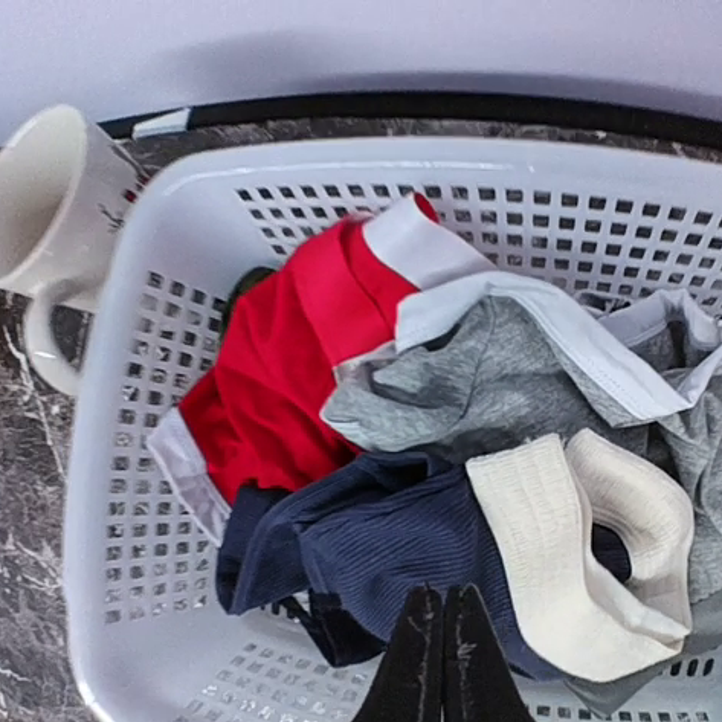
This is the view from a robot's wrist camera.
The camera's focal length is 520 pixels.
Prompt: would the gripper's fingertips end up beyond the ribbed navy cloth at (x=394, y=522) after going 1.4 inches forward? Return a boolean.
Response: False

Prompt: which way from the ribbed navy cloth at (x=394, y=522) are the jaws in the image, right or left?
Response: Right

